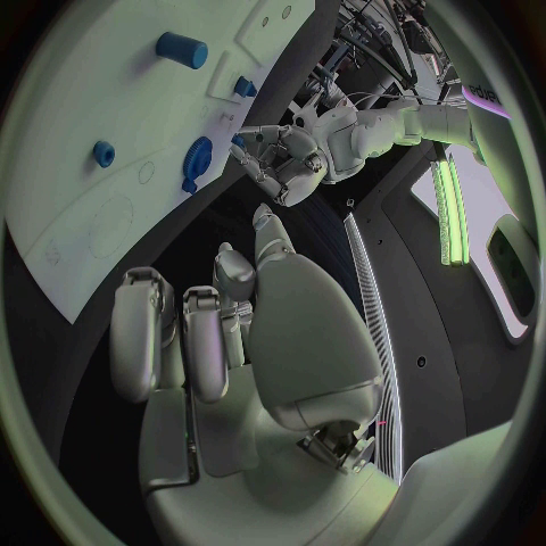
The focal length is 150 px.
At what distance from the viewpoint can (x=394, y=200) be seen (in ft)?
6.867

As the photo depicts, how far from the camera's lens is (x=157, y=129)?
0.104 meters

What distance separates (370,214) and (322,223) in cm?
144.5

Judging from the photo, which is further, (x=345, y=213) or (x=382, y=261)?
(x=345, y=213)

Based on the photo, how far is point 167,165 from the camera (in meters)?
0.155

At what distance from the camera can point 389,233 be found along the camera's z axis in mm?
2014

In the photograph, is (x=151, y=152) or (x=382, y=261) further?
(x=382, y=261)

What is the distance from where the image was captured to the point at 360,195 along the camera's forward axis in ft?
8.890

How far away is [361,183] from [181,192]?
3.385m

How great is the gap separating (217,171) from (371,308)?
2.239 meters

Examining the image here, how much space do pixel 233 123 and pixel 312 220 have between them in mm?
1555

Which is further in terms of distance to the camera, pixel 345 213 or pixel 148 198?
pixel 345 213

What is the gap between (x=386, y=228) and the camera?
82.66 inches

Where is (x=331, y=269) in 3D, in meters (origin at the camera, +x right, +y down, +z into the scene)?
(0.644, -0.026, 1.489)

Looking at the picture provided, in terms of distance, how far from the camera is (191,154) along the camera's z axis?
0.592 ft

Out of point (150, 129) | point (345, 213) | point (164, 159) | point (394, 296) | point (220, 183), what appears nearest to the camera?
point (150, 129)

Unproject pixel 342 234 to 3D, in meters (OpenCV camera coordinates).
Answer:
(1.297, -0.521, 2.460)

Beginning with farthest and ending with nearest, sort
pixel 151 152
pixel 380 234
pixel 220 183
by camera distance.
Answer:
1. pixel 380 234
2. pixel 220 183
3. pixel 151 152

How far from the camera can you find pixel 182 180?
210mm

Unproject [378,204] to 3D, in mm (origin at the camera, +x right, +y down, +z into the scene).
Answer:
(2112, -1050, 2397)

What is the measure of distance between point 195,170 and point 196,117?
0.232 ft

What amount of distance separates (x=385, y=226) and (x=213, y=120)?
9.439ft

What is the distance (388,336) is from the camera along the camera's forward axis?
1.517m
